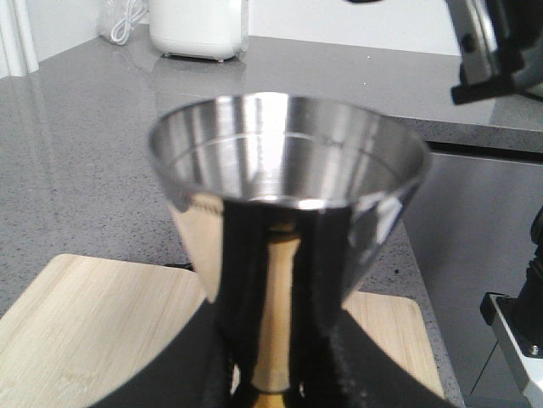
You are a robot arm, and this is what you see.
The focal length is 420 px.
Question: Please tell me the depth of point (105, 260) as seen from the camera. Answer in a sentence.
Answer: The camera sees point (105, 260) at a depth of 32.6 centimetres.

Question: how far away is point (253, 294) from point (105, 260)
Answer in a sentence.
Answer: The direct distance between point (105, 260) and point (253, 294) works out to 29.3 centimetres.

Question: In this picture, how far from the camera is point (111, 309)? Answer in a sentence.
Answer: Point (111, 309) has a depth from the camera of 28.5 centimetres.

